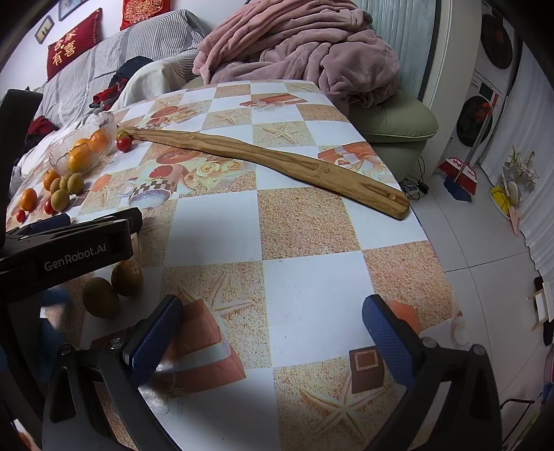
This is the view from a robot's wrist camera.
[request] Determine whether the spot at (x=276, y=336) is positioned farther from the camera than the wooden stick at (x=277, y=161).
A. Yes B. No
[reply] B.
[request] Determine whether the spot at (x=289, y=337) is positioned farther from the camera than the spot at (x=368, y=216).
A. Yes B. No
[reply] B.
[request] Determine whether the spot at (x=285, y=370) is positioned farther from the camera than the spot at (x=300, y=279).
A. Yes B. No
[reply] B.
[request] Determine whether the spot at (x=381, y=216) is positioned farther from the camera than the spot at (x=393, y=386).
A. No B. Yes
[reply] B.
